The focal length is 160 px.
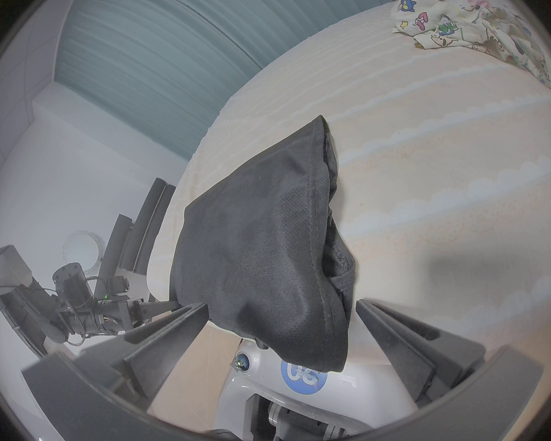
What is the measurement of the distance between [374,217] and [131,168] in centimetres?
244.9

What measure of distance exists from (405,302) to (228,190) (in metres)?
0.22

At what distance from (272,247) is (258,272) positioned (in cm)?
2.3

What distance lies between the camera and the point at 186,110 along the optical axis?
1.51 m

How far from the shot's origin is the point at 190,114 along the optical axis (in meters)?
1.55

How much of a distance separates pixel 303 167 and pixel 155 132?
248.6cm

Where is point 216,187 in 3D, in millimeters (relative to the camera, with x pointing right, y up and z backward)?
(-100, 57, -265)

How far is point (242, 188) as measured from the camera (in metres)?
0.19

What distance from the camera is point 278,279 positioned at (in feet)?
0.35

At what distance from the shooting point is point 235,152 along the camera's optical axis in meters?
0.35

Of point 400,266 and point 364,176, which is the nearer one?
point 400,266

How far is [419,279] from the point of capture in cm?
7.3

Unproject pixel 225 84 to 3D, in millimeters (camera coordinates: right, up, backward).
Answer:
(-499, 1346, -1281)

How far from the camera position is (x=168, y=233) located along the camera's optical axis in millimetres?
472

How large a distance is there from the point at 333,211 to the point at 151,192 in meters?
2.29

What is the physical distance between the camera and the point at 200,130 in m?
1.77

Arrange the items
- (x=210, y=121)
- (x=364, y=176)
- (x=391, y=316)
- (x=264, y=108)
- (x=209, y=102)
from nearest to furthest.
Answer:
(x=391, y=316) < (x=364, y=176) < (x=264, y=108) < (x=209, y=102) < (x=210, y=121)

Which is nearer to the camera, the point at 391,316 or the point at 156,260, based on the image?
the point at 391,316

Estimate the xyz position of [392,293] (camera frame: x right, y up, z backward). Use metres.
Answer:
(0.072, -0.044, -0.080)

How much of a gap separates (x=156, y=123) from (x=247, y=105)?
1910mm

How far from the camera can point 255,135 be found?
12.60 inches

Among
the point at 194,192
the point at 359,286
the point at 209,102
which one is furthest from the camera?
the point at 209,102

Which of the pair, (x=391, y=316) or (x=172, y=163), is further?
(x=172, y=163)
